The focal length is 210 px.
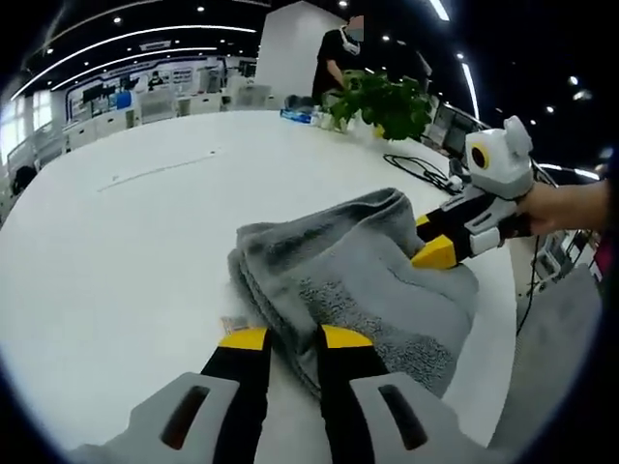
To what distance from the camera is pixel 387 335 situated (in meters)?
0.110

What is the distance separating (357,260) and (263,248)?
69 millimetres

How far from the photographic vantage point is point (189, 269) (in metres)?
0.154

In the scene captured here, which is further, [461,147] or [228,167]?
[461,147]

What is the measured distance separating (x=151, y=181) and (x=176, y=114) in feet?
7.834

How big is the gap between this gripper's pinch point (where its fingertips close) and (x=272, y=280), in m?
0.028

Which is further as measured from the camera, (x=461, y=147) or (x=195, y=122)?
(x=461, y=147)

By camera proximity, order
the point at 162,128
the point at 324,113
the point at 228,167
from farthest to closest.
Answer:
the point at 324,113
the point at 162,128
the point at 228,167

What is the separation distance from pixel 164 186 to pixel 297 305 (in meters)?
0.258

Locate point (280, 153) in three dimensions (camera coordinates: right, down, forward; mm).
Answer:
(-46, -171, 402)

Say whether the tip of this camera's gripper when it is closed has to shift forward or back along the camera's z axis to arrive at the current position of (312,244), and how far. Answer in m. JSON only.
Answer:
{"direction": "forward", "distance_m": 0.028}

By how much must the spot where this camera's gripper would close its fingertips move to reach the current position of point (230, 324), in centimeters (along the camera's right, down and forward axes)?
(-4.8, 1.2, 0.3)

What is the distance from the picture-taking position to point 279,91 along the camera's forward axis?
2.610 meters

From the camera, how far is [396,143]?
894 mm

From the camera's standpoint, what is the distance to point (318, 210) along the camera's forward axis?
25.8 cm

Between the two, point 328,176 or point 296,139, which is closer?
point 328,176

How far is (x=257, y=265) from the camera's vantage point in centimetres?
12.7

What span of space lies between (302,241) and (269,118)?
2.527 ft

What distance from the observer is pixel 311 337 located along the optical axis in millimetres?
108

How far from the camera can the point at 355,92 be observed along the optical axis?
0.516 m

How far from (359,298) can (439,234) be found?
0.139 m

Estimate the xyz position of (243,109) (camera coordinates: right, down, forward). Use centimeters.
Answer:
(-76.5, -160.6, 219.2)

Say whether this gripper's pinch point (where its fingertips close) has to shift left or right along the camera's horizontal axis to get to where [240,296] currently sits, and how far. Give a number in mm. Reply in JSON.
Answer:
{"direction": "left", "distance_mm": 45}

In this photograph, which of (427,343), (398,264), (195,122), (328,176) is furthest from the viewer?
(195,122)

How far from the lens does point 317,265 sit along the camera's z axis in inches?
5.50

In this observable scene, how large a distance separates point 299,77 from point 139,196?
10.192 ft

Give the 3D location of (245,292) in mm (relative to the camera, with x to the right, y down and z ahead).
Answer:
(-44, 43, 146)
